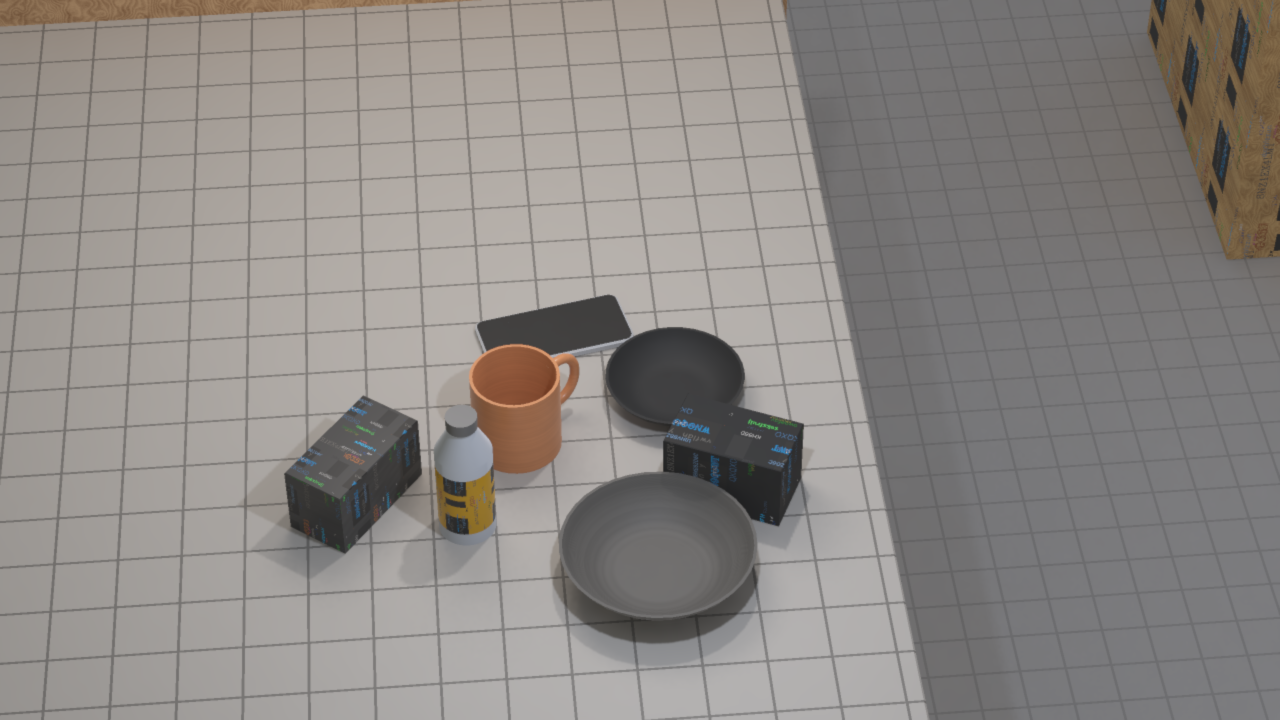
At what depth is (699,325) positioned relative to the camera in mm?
2993

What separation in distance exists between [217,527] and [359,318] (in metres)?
0.315

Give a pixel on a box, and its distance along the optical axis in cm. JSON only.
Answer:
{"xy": [738, 454], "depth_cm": 275.2}

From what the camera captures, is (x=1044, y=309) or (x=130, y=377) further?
(x=1044, y=309)

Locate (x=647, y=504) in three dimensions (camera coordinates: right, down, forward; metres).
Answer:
(0.007, 0.138, 2.786)

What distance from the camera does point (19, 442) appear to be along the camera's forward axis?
2874 mm

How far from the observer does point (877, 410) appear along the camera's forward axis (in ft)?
13.180

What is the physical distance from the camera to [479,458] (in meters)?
2.705

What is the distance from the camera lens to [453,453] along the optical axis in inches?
106.27

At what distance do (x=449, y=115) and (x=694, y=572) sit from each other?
735mm

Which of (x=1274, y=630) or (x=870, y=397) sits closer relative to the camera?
(x=1274, y=630)

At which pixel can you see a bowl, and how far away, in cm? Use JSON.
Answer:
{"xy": [658, 545], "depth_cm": 276.7}

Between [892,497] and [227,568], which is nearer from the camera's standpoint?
[227,568]

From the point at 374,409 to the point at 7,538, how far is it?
1.211 ft

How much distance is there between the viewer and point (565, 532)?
273.3 cm

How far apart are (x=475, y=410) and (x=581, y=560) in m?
0.190

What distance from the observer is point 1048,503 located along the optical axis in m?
3.889

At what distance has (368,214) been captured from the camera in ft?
10.238

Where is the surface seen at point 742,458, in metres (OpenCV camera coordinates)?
(0.096, 0.093, 2.749)
